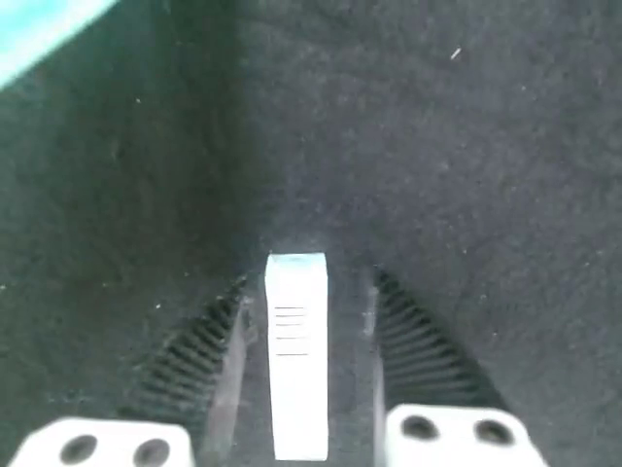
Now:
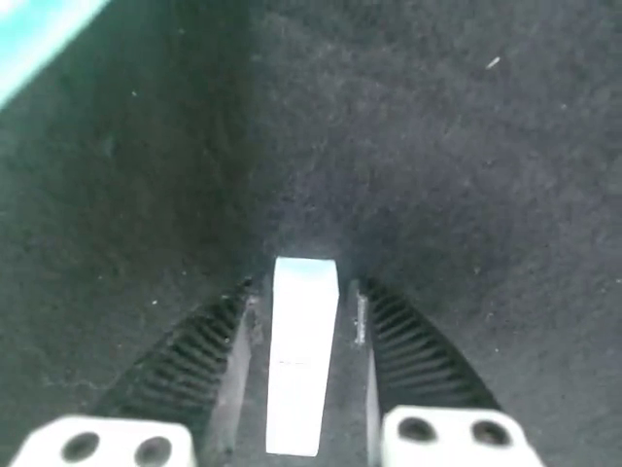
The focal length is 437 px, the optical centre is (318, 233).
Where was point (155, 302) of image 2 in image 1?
[158, 306]
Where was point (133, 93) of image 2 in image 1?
[137, 100]
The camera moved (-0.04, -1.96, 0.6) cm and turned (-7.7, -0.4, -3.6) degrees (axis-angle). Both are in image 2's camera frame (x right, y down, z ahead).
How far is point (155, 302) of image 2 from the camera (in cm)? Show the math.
Match in image 1: (158, 306)
Lens distortion: small
Without the rotation = (158, 306) rotated by (7.7, 0.4, 3.6) degrees = (161, 237)
Shift in y = 237 − 302 = -65 px
Pixels from centre = 237 − 233 = 4 px
Depth = (focal length × move down − pixels from centre × move ahead) / shift = (437 × (-1.96) − 4 × 0.6) / (-65) = (-856.52 − 2.4) / (-65) = -858.92 / (-65) = 13.2 cm
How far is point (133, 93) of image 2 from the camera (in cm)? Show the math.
Match in image 1: (137, 100)
Lens distortion: small
Without the rotation = (137, 100) rotated by (7.7, 0.4, 3.6) degrees = (142, 21)
Shift in y = 21 − 93 = -72 px
Pixels from centre = 21 − 233 = -212 px
Depth = (focal length × move down − pixels from centre × move ahead) / shift = (437 × (-1.96) − (-212) × 0.6) / (-72) = (-856.52 − (-127.2)) / (-72) = -729.32 / (-72) = 10.1 cm
